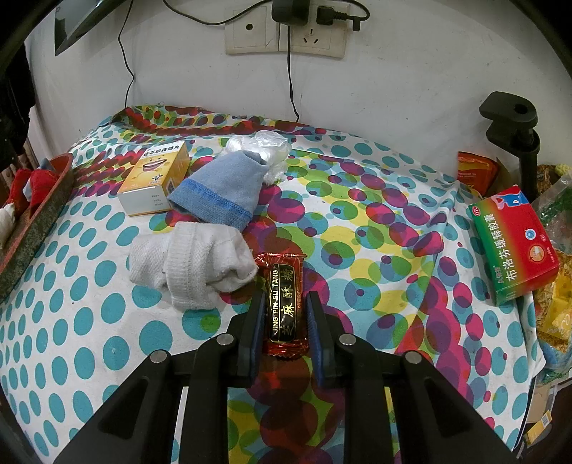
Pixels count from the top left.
> camera to the dotted tablecloth @ column 375, row 221 longer than camera to the dark red candy bar @ column 284, row 307? Return a boolean.
True
> camera to the yellow box @ column 156, row 177 longer than camera to the crumpled plastic bag @ column 261, row 146? Return a boolean.
False
> camera to the spot at column 123, row 225 longer than camera to the spot at column 442, row 273? Return a boolean.
True
> camera to the blue sock @ column 218, row 189 longer than camera to the spot at column 361, row 341? Return a boolean.
True
> camera to the spot at column 365, row 314 longer than camera to the spot at column 236, row 183? Return a boolean.
False
